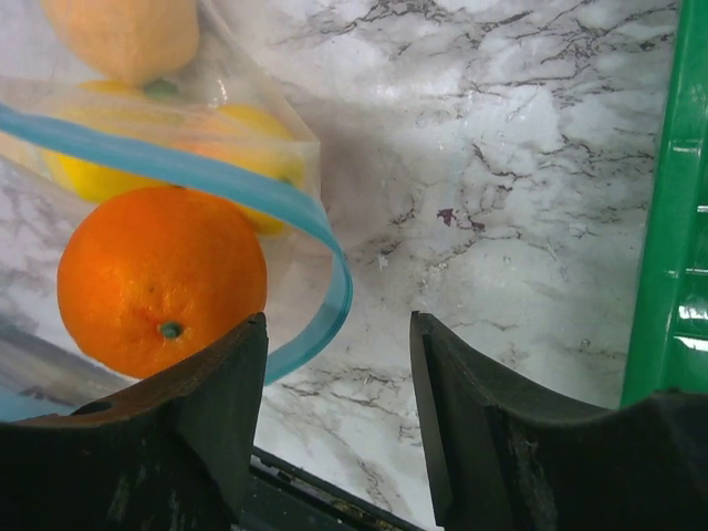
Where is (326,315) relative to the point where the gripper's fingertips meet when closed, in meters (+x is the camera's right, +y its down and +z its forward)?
(-0.006, -0.001, 0.017)

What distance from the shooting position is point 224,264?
5.88 inches

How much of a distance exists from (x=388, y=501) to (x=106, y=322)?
0.233 m

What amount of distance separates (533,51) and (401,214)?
98mm

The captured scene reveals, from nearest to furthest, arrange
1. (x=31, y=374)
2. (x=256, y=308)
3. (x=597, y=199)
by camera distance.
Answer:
(x=256, y=308)
(x=597, y=199)
(x=31, y=374)

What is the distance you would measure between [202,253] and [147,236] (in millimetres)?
18

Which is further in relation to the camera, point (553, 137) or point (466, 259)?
point (466, 259)

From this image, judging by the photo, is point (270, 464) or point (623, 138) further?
point (270, 464)

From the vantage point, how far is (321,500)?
0.326m

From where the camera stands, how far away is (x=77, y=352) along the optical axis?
1.387 feet

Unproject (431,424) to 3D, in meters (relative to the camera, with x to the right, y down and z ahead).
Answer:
(0.019, 0.041, 0.113)

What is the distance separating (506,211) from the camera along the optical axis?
0.212 m

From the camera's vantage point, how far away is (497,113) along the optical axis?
0.665ft

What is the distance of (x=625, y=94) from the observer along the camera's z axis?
179mm

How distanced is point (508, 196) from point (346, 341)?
0.131 meters

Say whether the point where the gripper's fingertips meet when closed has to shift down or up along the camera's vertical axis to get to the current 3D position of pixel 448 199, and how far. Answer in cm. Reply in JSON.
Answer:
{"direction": "up", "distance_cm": 5.5}

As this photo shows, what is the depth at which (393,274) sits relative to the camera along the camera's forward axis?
24.8 cm

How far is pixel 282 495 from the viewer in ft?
1.123

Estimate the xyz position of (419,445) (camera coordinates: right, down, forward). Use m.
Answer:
(0.039, 0.110, 0.270)

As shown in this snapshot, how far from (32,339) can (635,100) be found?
0.559 m

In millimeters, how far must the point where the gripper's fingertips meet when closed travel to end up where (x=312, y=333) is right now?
24

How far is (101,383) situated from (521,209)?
16.36 inches

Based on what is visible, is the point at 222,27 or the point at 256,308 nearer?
the point at 256,308

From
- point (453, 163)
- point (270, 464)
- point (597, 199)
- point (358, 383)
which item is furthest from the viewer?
point (270, 464)

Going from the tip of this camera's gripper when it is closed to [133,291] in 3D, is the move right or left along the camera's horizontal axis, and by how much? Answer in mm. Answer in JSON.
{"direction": "left", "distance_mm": 65}

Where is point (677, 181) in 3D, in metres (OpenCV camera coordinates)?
(0.096, -0.026, 0.128)

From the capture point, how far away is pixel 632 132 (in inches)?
7.13
